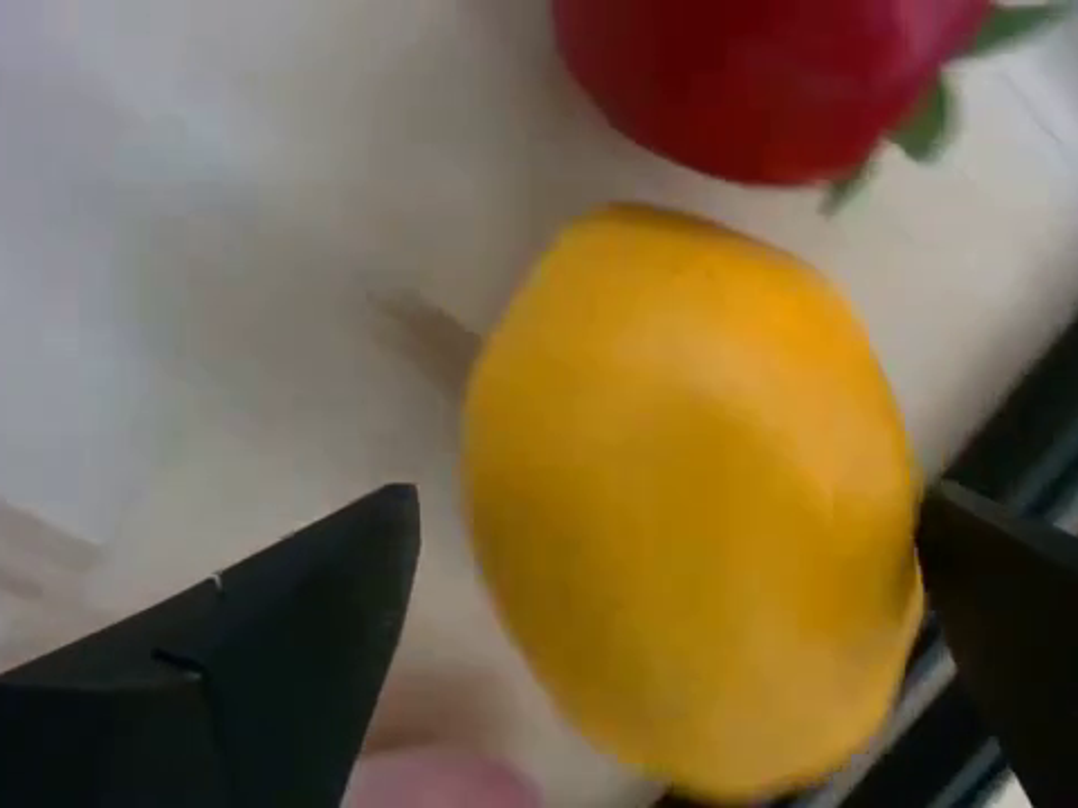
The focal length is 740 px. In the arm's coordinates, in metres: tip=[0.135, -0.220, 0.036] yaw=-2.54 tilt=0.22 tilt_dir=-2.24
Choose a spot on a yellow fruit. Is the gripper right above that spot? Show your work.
Yellow fruit: at (683, 586)
Spot straight below the gripper: (686, 528)
Error right in the picture ~ -0.003 m
Error up in the picture ~ -0.006 m
Picture right, in the arm's axes = (cos(yaw), sin(yaw)) = (cos(-2.54), sin(-2.54)) = (-0.824, -0.566)
Picture up, in the arm's axes = (-sin(yaw), cos(yaw)) = (0.566, -0.824)
Move = error right * picture right + error up * picture up = -0.003 * (-0.824, -0.566) + (-0.006) * (0.566, -0.824) = (-0.001, 0.007) m
Target = tip + move = (0.135, -0.220) + (-0.001, 0.007) = (0.134, -0.213) m
Distance to move = sqrt((-0.001)**2 + 0.007**2) = 0.007 m
Lined up (within 0.02 m)? 0.007 < 0.02, so yes
